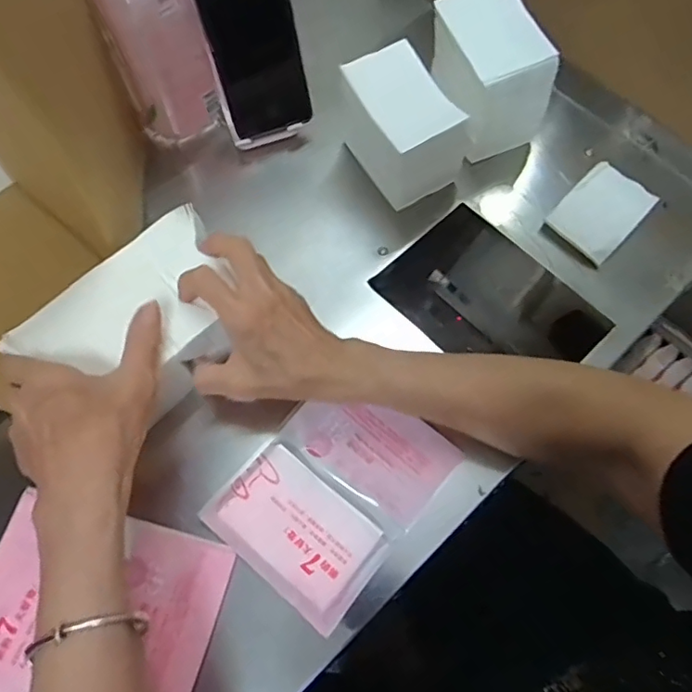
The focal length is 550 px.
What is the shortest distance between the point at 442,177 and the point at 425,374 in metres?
0.233

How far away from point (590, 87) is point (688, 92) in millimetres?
95

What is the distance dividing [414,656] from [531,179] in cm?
55.2

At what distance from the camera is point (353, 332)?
0.480 m

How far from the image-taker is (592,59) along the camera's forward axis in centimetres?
51.5

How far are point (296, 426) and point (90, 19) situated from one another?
0.358 metres

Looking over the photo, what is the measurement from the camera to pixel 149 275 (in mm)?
415

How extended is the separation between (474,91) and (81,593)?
1.520ft

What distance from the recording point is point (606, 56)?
1.651 ft

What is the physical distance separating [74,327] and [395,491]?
26.1 centimetres

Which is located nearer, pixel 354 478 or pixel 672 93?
pixel 354 478

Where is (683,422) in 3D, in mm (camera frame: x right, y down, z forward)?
(206, 47, 336)

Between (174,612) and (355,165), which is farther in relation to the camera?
(355,165)

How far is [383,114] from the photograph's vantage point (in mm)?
445

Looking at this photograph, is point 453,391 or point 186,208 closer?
point 453,391

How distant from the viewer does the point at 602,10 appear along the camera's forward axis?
1.570ft

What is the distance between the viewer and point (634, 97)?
0.508 meters

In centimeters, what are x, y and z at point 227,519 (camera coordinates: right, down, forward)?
(-8.4, 12.3, 39.0)

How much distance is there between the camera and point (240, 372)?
1.290 ft

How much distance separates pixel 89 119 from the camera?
47.7 cm

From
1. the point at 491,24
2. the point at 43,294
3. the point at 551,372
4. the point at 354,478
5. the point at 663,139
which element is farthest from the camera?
the point at 43,294

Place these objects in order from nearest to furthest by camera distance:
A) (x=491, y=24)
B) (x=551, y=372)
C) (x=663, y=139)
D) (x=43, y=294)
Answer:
(x=551, y=372)
(x=491, y=24)
(x=663, y=139)
(x=43, y=294)

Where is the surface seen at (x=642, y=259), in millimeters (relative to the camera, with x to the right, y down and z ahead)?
(259, -76, 481)
